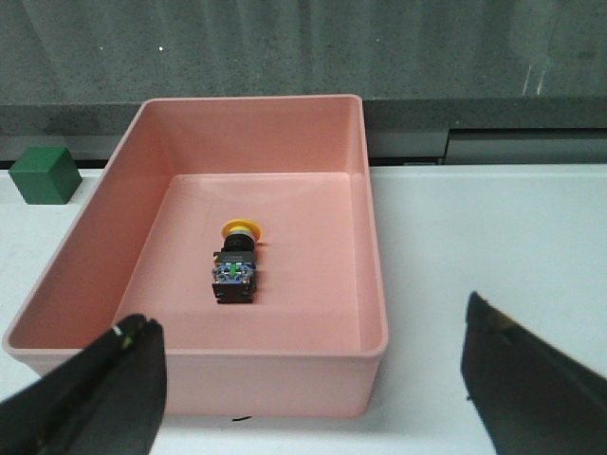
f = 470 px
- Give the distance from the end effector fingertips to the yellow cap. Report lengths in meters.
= 0.348
